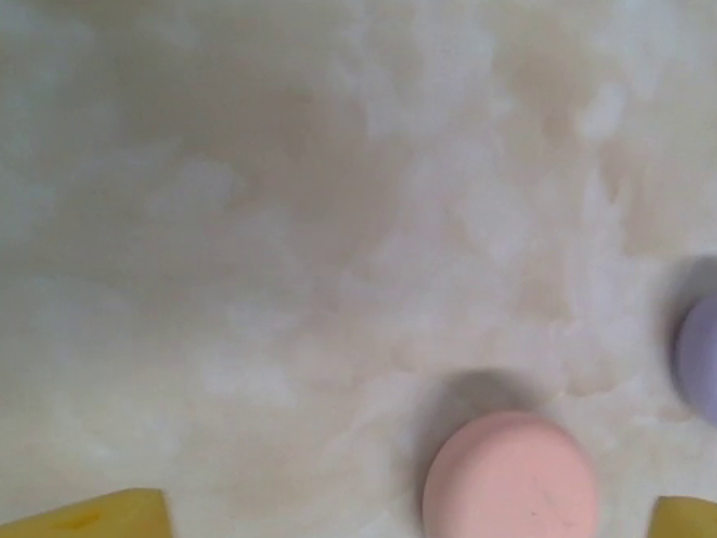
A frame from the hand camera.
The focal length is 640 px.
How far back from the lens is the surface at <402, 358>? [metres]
0.173
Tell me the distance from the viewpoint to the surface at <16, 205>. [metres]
0.147
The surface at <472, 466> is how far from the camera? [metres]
0.158
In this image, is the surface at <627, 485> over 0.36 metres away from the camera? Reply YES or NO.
NO.
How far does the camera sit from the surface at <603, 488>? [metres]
0.189
